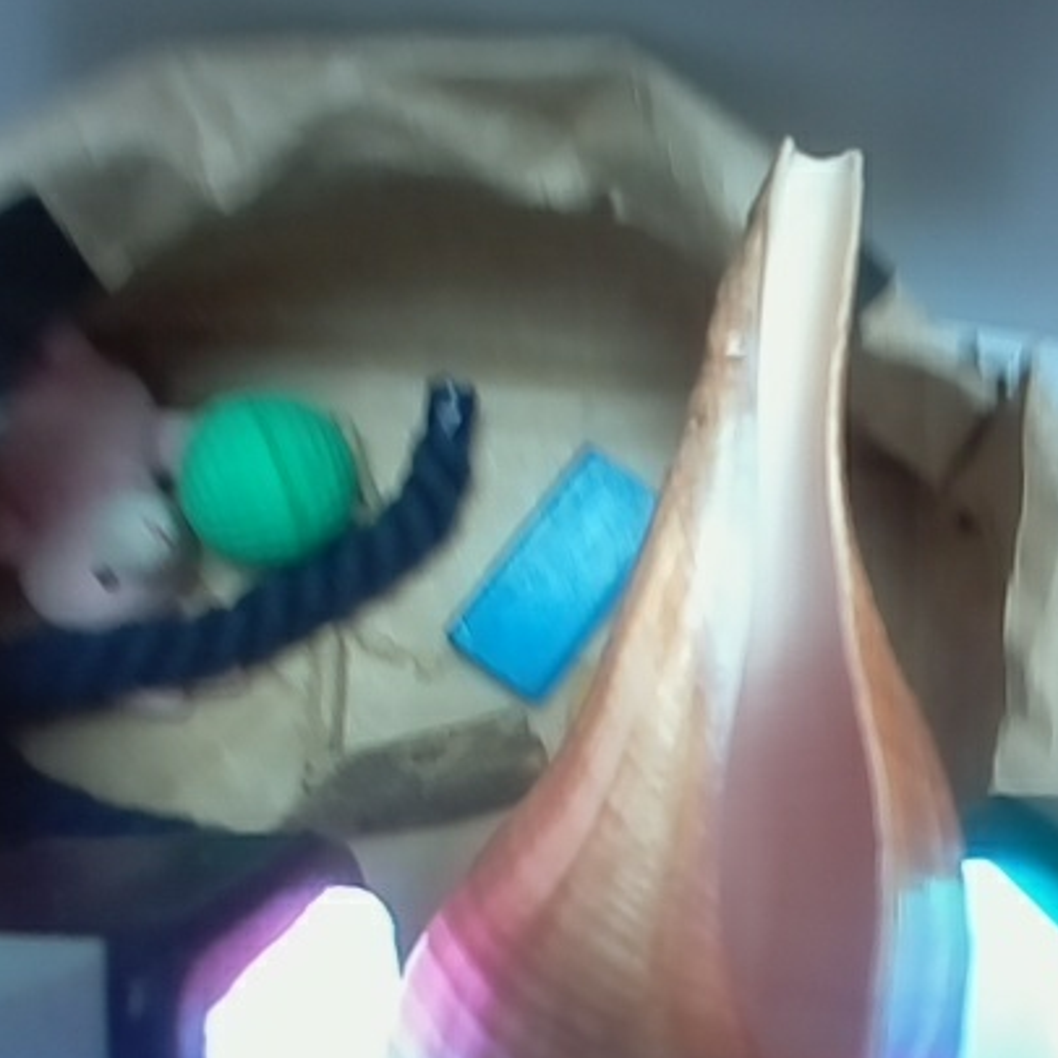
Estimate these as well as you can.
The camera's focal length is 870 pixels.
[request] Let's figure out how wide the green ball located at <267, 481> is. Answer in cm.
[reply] About 3.9 cm
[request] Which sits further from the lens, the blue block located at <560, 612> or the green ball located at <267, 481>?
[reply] The blue block
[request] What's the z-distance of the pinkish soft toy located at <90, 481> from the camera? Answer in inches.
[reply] About 6.8 in
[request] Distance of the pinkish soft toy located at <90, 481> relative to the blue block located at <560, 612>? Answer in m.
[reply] About 0.107 m
